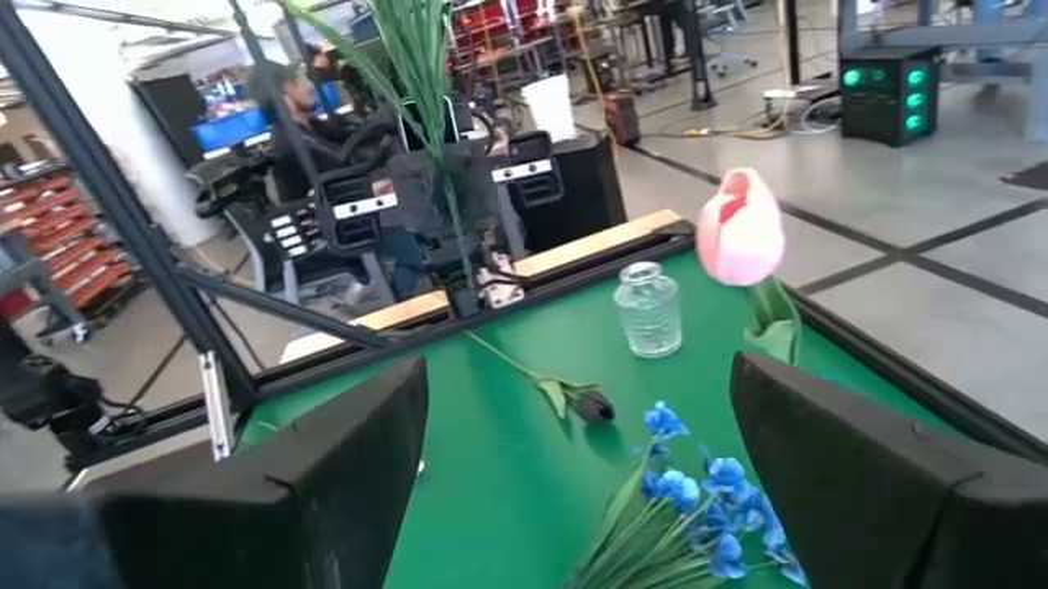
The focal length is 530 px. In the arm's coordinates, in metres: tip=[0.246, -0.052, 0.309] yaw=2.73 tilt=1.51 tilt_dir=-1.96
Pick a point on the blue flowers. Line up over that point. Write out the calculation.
Blue flowers: pixel (704, 501)
Going straight down, the gripper lands: below the image
Offset right in the image ~ 0.054 m
Offset up in the image ~ 0.208 m
Image right, in the arm's axes = (cos(yaw), sin(yaw)) = (cos(2.73), sin(2.73)) = (-0.916, 0.400)
Image up, in the arm's axes = (-sin(yaw), cos(yaw)) = (-0.400, -0.916)
Move = offset right * image right + offset up * image up = 0.054 * (-0.916, 0.400) + 0.208 * (-0.400, -0.916) = (-0.133, -0.169) m
Target = tip + move = (0.246, -0.052) + (-0.133, -0.169) = (0.113, -0.221) m
Length of the move = sqrt((-0.133)**2 + (-0.169)**2) = 0.215 m
Already lined up (within 0.02 m)? 0.215 >= 0.02, so no
